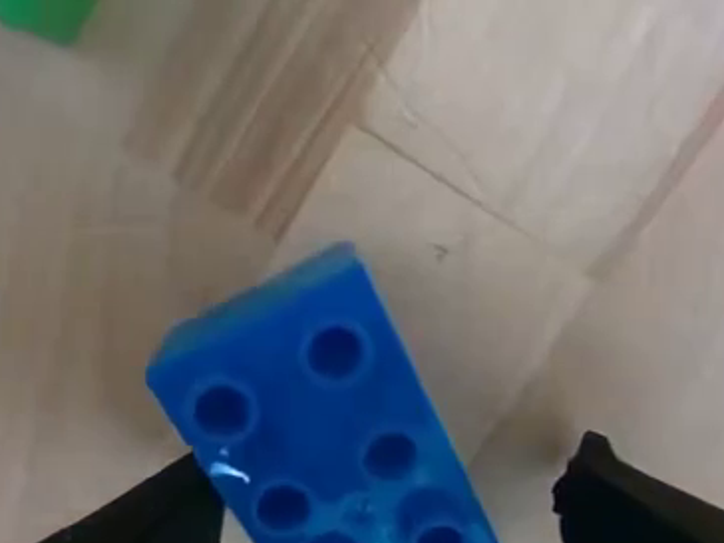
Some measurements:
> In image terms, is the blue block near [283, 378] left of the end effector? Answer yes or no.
Yes
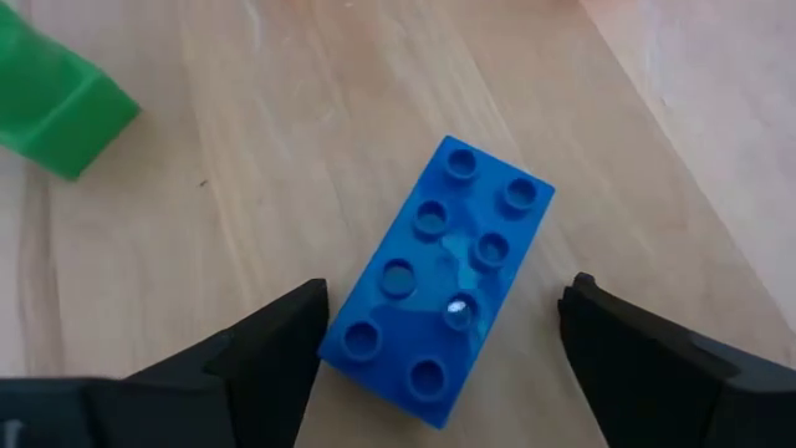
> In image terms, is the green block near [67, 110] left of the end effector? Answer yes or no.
Yes
